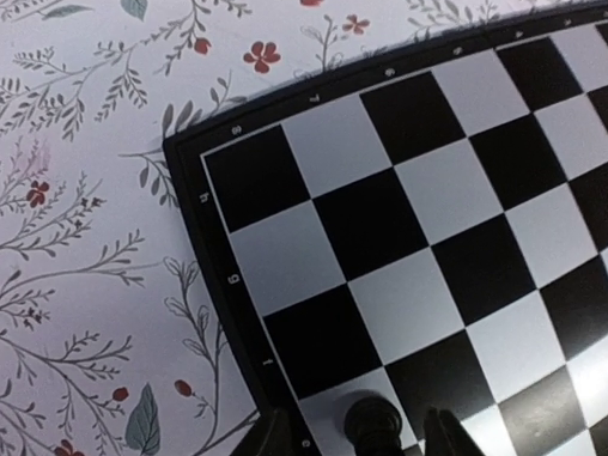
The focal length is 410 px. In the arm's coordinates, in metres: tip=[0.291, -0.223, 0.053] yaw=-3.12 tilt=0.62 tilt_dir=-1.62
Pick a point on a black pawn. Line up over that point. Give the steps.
Black pawn: at (374, 420)
Spot straight below the gripper: (351, 392)
Offset right in the picture ≈ 0.007 m
Offset up in the picture ≈ -0.007 m
Picture right, in the arm's axes = (cos(yaw), sin(yaw)) = (cos(-3.12), sin(-3.12)) = (-1.000, -0.022)
Picture up, in the arm's axes = (-sin(yaw), cos(yaw)) = (0.022, -1.000)
Move = offset right × picture right + offset up × picture up = 0.007 × (-1.000, -0.022) + (-0.007) × (0.022, -1.000) = (-0.007, 0.007) m
Goal = tip + move = (0.291, -0.223) + (-0.007, 0.007) = (0.284, -0.216) m
Distance to move = √((-0.007)² + 0.007²) = 0.010 m
Already lined up (within 0.02 m)? 0.010 < 0.02, so yes
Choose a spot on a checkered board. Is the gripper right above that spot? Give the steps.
Checkered board: at (453, 223)
Spot straight below the gripper: (351, 392)
Offset right in the picture ≈ 0.036 m
Offset up in the picture ≈ 0.058 m
Picture right, in the arm's axes = (cos(yaw), sin(yaw)) = (cos(-3.12), sin(-3.12)) = (-1.000, -0.022)
Picture up, in the arm's axes = (-sin(yaw), cos(yaw)) = (0.022, -1.000)
Move = offset right × picture right + offset up × picture up = 0.036 × (-1.000, -0.022) + 0.058 × (0.022, -1.000) = (-0.035, -0.059) m
Goal = tip + move = (0.291, -0.223) + (-0.035, -0.059) = (0.256, -0.282) m
Distance to move = √((-0.035)² + (-0.059)²) = 0.069 m
Lined up (within 0.02 m)? 0.069 ≥ 0.02, so no
